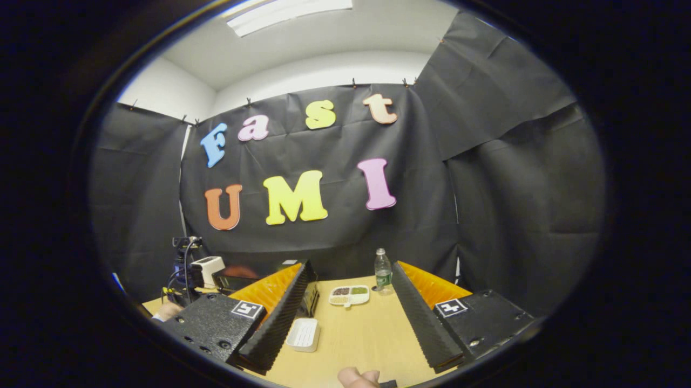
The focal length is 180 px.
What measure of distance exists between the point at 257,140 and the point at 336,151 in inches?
21.44

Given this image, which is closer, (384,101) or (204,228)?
(204,228)

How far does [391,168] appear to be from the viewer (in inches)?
36.52

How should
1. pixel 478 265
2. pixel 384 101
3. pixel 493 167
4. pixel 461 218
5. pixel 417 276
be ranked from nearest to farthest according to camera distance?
pixel 417 276, pixel 493 167, pixel 478 265, pixel 461 218, pixel 384 101

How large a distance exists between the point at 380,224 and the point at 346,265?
0.313 meters

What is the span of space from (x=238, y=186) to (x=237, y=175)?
87 millimetres

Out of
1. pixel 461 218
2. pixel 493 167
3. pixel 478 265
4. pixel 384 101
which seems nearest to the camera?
pixel 493 167

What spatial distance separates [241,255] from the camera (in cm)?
85.3

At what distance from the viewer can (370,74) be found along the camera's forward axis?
42.82 inches

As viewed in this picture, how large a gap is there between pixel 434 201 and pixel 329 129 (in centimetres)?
78.2

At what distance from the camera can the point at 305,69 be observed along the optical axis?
1156mm

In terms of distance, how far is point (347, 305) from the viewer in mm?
502

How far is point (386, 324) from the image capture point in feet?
1.231

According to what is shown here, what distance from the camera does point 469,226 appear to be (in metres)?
0.740

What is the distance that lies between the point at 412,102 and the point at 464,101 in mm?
479

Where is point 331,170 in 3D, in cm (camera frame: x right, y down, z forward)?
(-8.7, -17.3, 96.3)

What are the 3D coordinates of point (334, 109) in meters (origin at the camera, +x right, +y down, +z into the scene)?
(-0.080, -0.656, 1.007)

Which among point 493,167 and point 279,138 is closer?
point 493,167

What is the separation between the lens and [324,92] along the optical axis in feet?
3.364

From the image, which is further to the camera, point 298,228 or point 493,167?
point 298,228

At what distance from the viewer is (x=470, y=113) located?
56.5cm

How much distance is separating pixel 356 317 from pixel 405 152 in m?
0.948

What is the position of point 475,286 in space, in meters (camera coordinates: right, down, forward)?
(0.697, 0.548, 0.634)
